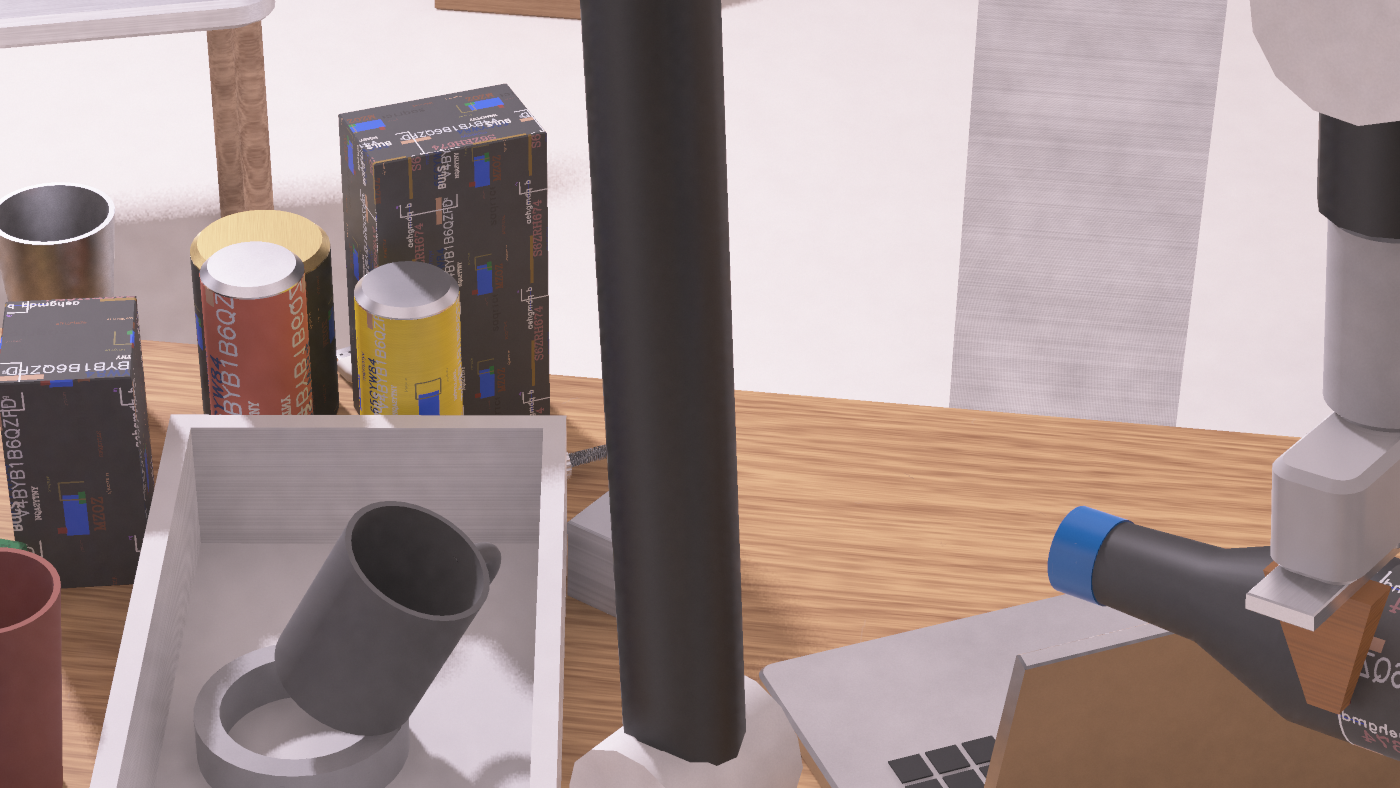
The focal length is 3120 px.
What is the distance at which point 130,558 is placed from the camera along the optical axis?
5.159ft

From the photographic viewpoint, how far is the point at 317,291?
164.9 centimetres

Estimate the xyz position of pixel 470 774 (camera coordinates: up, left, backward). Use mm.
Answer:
(-178, 107, -1459)

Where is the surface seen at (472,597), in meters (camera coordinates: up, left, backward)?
(-0.093, 0.104, -1.428)

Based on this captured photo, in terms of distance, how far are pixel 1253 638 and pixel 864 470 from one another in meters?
0.709

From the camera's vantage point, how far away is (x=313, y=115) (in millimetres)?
3666

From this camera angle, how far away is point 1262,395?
3.198 meters

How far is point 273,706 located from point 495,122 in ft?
1.078

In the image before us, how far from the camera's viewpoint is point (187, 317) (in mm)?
3289

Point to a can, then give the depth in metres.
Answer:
[256,331], 1.579 metres

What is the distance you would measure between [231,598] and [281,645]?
5.47 inches

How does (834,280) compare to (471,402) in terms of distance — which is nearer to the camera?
(471,402)

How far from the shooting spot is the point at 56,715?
1.417 metres

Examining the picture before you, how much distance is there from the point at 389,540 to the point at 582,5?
1.467 ft

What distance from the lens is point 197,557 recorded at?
5.234ft

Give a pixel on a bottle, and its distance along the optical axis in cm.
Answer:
(1219, 618), 98.8 cm

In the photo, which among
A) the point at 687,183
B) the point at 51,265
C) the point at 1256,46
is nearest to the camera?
the point at 687,183

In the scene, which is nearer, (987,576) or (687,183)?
(687,183)

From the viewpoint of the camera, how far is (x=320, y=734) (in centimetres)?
148.2
